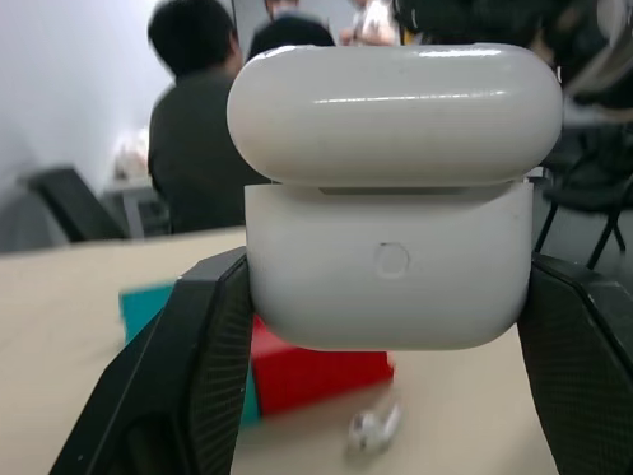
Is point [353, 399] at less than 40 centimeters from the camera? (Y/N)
Y.
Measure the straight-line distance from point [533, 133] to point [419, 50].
2.1 centimeters.
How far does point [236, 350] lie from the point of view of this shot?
8.5 centimeters.
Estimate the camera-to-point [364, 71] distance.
7.1 centimeters.
